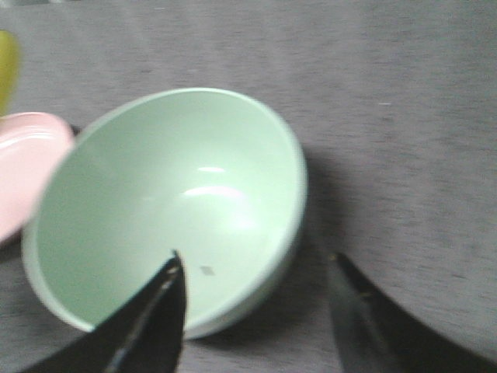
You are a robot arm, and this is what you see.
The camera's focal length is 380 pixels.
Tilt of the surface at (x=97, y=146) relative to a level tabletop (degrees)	70
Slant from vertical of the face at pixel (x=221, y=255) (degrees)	84
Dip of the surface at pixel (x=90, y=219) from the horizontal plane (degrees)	60
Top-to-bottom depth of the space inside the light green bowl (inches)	3.2
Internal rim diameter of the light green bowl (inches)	7.3
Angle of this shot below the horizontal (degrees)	52
